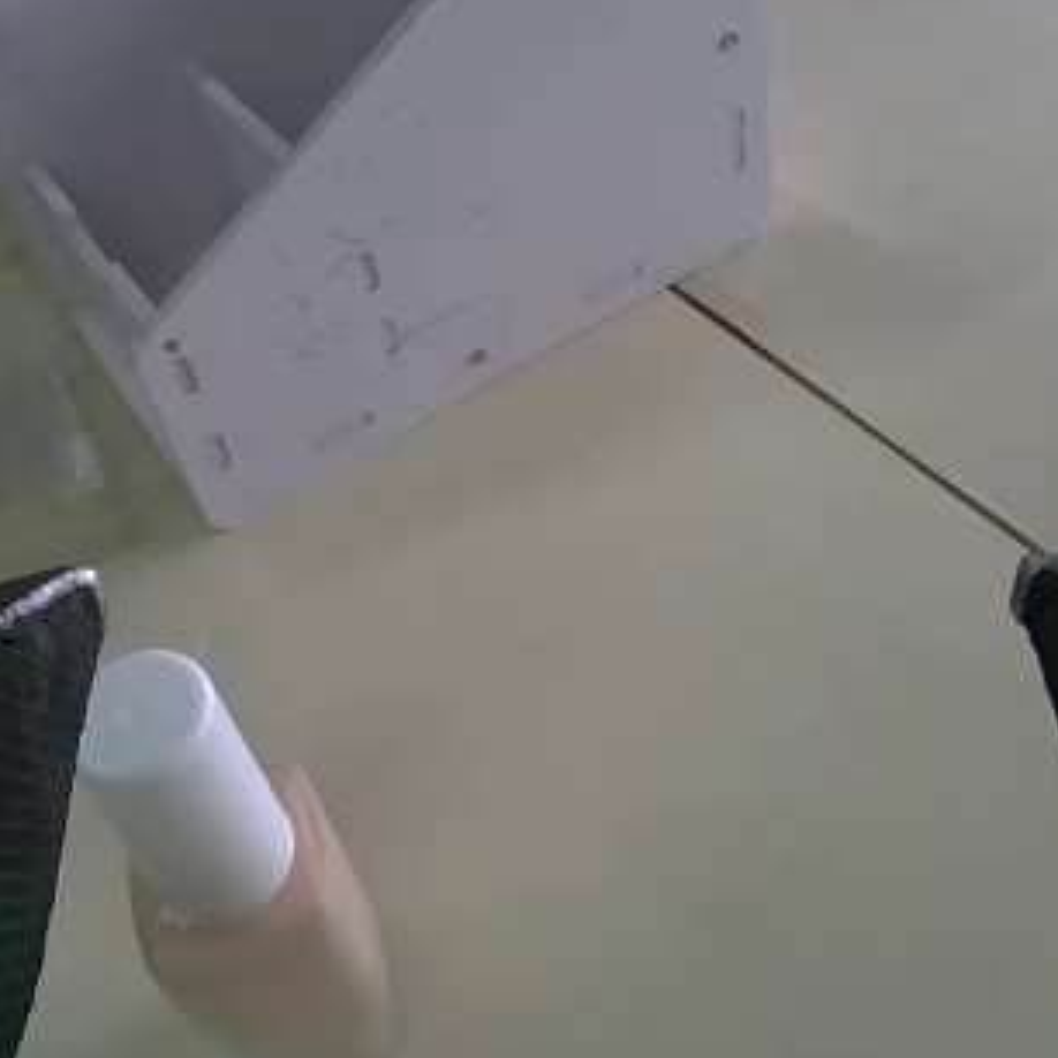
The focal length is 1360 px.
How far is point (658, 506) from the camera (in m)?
0.345
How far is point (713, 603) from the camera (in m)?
0.321
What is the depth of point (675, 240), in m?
0.391
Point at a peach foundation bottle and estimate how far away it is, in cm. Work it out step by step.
Position in the image: (254, 914)
Edge pixels: (134, 918), (326, 822)
Size in pixels = √((326 − 134)² + (918 − 822)²) = 215 px
Physical size ≈ 3.5 cm
Depth = focal length × physical size / size in pixels = 1360 × 3.5 / 215 = 22.1 cm
